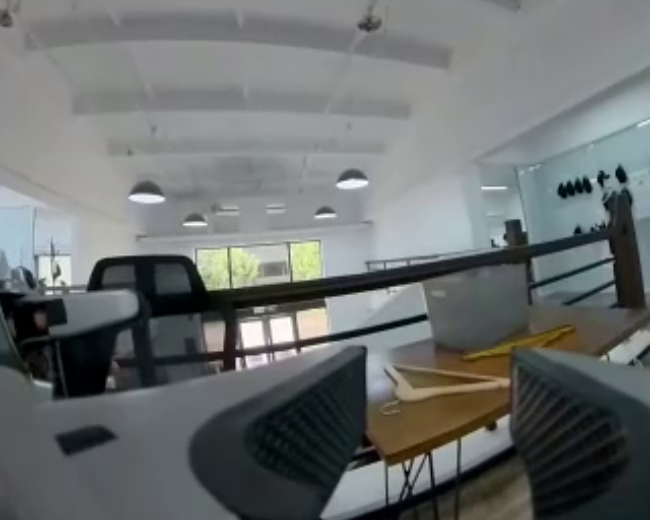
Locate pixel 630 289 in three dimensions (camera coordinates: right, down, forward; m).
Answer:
(2.196, 0.358, 1.546)

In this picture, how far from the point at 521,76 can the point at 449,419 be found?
3.213m

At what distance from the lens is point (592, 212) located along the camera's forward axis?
3.244 metres

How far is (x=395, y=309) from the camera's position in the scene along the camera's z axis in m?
2.787

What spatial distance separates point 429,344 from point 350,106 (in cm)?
442.8

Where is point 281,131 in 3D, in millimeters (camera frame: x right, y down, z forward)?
(-870, -2237, 5310)

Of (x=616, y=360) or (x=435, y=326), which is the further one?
(x=616, y=360)

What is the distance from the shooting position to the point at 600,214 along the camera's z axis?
122.96 inches

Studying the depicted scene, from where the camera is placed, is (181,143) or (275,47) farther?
(181,143)

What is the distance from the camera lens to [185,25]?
2855 mm

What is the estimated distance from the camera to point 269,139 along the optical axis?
559.3 cm

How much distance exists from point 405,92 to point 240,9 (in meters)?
2.740

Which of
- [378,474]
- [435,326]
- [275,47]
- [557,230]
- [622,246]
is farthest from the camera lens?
[557,230]

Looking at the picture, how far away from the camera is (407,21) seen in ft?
8.933

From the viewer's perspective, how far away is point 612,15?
3.653ft

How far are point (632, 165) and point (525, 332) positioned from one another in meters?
3.829

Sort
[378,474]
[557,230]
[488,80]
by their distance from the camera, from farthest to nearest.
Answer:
[557,230] > [488,80] > [378,474]

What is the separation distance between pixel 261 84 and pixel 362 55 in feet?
5.255

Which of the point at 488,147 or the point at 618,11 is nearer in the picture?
the point at 618,11

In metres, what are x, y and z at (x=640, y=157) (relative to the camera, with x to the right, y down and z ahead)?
(3.907, -1.156, 2.310)

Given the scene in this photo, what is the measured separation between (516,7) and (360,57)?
2.034m

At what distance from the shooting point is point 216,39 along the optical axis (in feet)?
9.734

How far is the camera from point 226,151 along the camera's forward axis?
216.26 inches
